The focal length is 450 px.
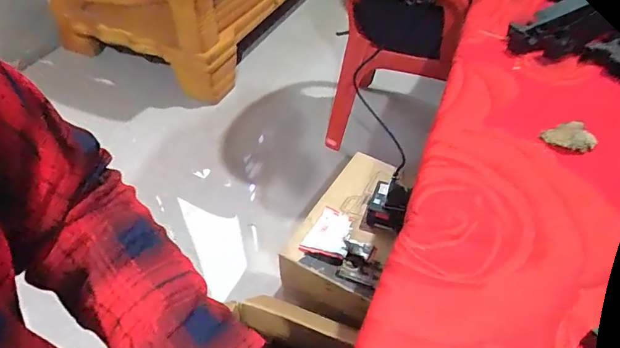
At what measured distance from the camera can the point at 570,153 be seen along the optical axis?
1.749 feet

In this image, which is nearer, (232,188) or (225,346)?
(225,346)

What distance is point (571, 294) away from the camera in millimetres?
392

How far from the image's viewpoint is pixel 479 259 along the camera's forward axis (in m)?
0.421

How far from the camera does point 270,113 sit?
162.5 cm

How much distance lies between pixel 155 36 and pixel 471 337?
1.328 meters

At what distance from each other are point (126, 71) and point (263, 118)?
537mm

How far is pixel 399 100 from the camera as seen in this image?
185.3 cm

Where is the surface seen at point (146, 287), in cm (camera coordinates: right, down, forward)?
(-9.8, 6.8, 26.7)

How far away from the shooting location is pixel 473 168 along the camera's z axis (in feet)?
1.711

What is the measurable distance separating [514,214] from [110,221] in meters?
0.390

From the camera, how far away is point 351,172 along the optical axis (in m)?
1.045

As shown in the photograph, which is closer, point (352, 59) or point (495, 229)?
point (495, 229)

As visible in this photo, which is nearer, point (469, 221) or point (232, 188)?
point (469, 221)

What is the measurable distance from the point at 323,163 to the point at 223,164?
30.2cm

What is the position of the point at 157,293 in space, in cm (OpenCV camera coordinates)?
(-9.1, 7.1, 26.5)

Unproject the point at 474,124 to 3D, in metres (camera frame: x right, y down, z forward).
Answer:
(0.211, -0.063, 0.570)

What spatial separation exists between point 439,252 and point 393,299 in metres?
0.072

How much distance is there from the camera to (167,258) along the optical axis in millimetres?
289

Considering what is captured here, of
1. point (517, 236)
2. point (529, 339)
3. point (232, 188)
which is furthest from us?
point (232, 188)

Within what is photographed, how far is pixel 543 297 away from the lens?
0.386m

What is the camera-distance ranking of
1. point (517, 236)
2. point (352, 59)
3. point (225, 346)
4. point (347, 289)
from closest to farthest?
point (225, 346) → point (517, 236) → point (347, 289) → point (352, 59)

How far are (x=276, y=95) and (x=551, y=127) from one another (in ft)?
3.705
